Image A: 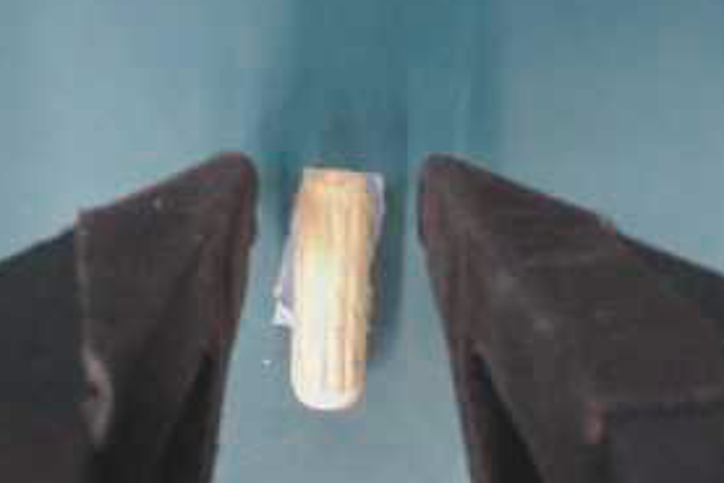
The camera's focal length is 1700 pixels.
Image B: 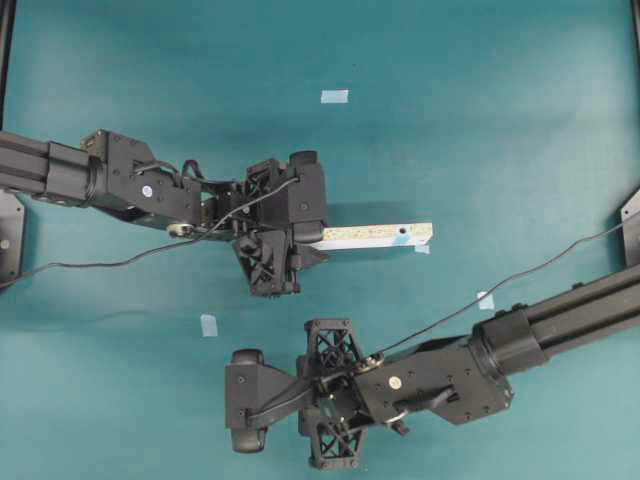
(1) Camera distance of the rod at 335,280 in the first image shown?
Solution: Approx. 17.0 cm
